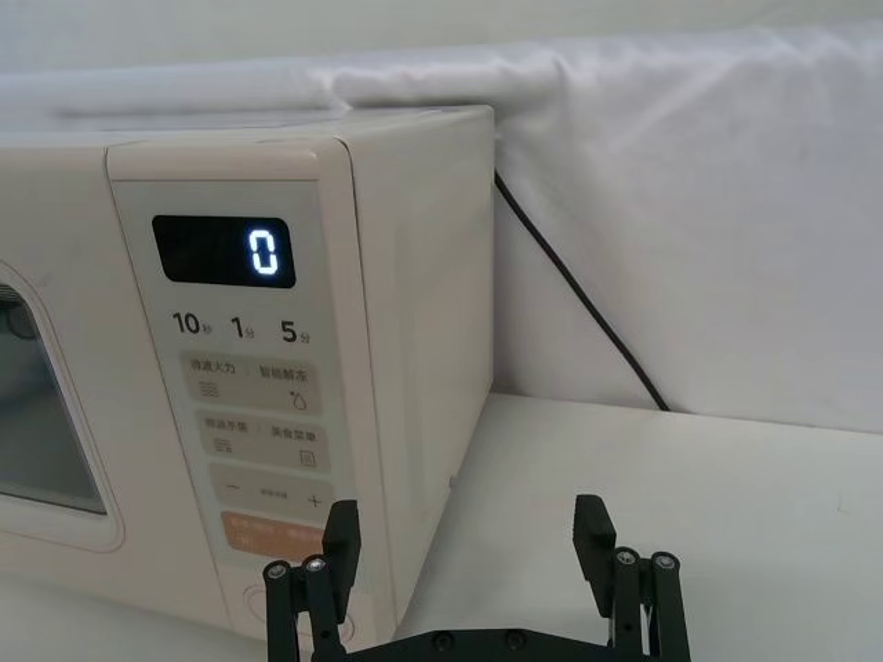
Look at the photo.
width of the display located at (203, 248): 2.4 cm
